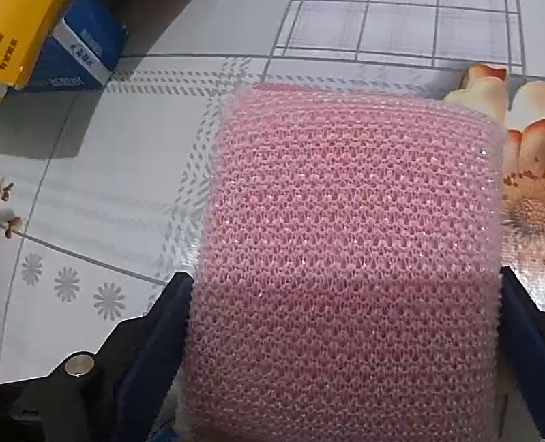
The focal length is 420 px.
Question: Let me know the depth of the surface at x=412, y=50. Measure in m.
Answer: I'd say 0.140 m.

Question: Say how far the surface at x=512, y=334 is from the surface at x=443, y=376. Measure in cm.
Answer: Best guess: 2.0 cm.

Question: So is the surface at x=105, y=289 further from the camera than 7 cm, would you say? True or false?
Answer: true

